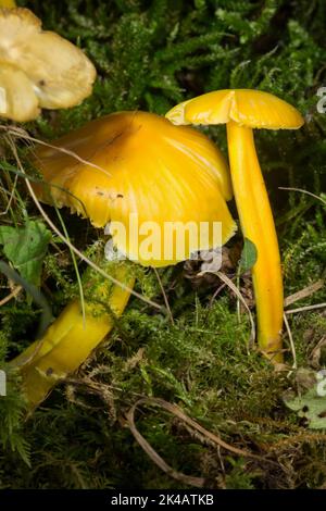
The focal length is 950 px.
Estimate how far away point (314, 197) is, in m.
0.256
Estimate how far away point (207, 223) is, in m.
0.217
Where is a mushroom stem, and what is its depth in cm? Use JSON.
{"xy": [258, 236], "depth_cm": 22.3}
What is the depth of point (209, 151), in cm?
22.8
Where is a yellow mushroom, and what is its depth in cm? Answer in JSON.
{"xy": [120, 195], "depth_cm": 21.1}
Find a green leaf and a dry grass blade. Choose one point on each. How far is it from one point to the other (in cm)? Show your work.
Green leaf: pixel (248, 257), depth ~ 22.2 cm
Dry grass blade: pixel (189, 423), depth ~ 20.9 cm
Offset in the image plane ~ 3.9 cm
Depth offset = 22.2 - 20.9 = 1.3 cm
Distance = sqrt(offset in the image plane**2 + depth offset**2) = sqrt(3.9**2 + 1.3**2) = 4.1 cm
